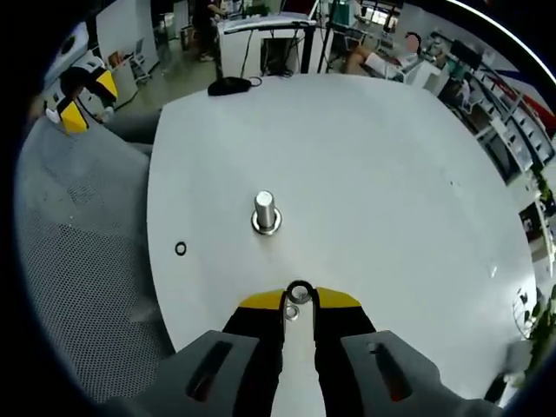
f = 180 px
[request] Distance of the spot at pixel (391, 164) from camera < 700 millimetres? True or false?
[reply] True
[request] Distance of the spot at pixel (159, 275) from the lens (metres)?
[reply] 0.184 metres
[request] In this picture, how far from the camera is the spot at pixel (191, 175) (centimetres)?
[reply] 25.8 centimetres
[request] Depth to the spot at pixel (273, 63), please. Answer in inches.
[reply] 79.2 inches
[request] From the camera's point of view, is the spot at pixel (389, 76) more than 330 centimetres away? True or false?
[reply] False
